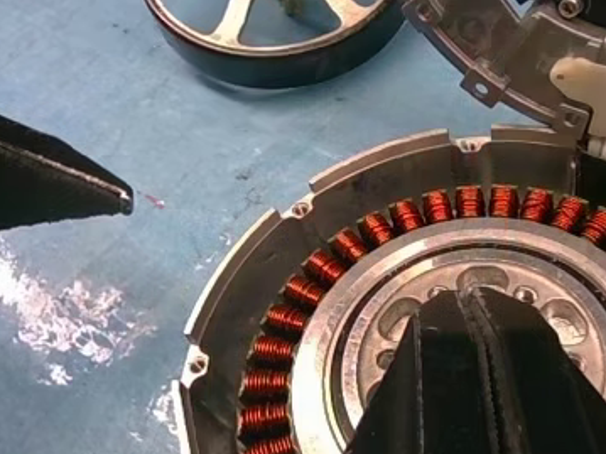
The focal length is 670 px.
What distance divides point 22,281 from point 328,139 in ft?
0.29

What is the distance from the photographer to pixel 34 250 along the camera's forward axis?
0.19m

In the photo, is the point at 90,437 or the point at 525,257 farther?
the point at 90,437

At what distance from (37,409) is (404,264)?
9.4cm

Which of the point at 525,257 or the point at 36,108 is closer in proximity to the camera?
the point at 525,257

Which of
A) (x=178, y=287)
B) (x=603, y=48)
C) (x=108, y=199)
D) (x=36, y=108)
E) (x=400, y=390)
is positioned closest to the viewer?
(x=400, y=390)

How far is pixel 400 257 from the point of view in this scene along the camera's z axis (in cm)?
12.1

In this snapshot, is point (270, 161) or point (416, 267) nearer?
point (416, 267)

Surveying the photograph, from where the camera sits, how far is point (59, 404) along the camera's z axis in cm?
15.9

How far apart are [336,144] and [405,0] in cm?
7.0

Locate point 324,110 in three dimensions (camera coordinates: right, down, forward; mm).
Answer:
(7, -34, 197)

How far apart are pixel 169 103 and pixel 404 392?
0.542ft

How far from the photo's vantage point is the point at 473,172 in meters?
0.13

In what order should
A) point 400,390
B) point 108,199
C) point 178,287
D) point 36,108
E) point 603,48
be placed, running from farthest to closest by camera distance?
point 36,108
point 178,287
point 108,199
point 603,48
point 400,390

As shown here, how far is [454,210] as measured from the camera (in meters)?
0.13

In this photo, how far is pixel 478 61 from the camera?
0.12 m

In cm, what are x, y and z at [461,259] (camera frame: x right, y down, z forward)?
(2.8, 0.6, 11.7)

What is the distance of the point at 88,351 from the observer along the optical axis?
6.51 inches

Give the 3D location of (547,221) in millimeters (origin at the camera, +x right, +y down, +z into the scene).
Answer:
(46, -1, 122)

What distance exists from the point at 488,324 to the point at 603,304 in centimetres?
3.5

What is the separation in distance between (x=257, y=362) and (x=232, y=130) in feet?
0.33

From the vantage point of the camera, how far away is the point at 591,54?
0.351ft

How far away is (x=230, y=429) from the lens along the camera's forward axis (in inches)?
4.47
